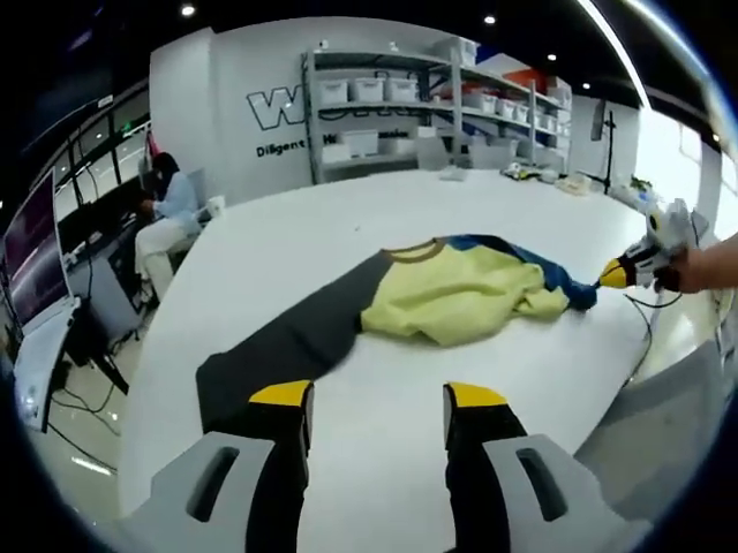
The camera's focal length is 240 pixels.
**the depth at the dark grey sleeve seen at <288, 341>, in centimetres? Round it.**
30 cm, roughly.

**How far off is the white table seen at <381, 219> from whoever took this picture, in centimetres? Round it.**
The camera is 64 cm from the white table seen at <381, 219>.

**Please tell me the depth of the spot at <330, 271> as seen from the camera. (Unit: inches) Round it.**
17 in.

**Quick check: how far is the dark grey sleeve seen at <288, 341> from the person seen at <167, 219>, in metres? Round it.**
About 1.82 m apart.

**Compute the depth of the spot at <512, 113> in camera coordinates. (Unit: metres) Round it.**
Close to 2.39 m.

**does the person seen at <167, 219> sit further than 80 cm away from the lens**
Yes

